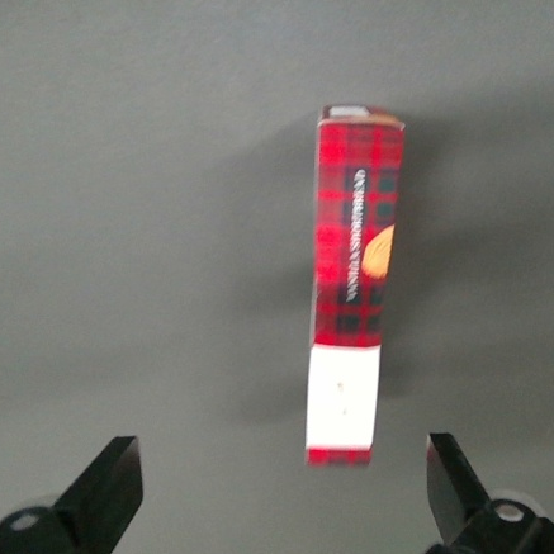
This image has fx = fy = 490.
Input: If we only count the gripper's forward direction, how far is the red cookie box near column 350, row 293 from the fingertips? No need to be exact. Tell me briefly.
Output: Approximately 11 cm.
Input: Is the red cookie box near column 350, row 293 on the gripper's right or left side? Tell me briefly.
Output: That's right.
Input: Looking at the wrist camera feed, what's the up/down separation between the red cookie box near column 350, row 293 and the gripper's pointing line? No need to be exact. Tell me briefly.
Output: 3 cm up.
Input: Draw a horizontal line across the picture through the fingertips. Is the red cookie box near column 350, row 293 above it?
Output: Yes.
